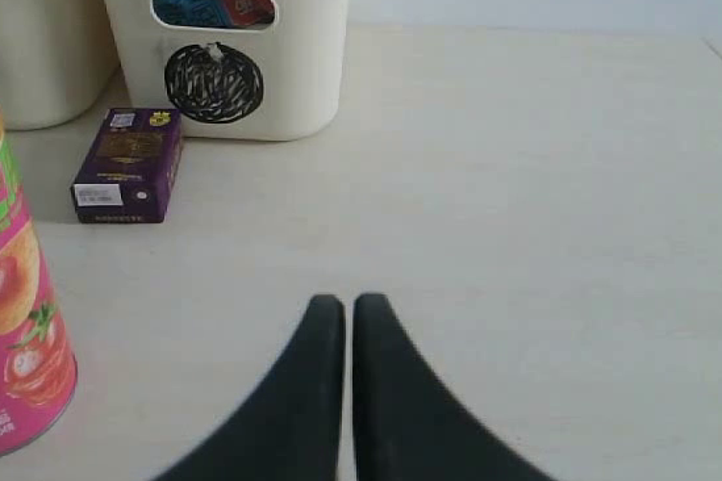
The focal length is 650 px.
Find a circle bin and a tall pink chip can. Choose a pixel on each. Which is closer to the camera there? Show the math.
Circle bin: pixel (288, 62), depth ≈ 43.2 cm
Tall pink chip can: pixel (8, 367), depth ≈ 25.2 cm
Compare the depths: 25.2 < 43.2
Closer to the camera: tall pink chip can
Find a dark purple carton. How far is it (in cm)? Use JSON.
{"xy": [125, 180], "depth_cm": 38.4}
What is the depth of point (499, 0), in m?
0.643
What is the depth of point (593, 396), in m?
0.309
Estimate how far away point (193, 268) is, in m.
0.368
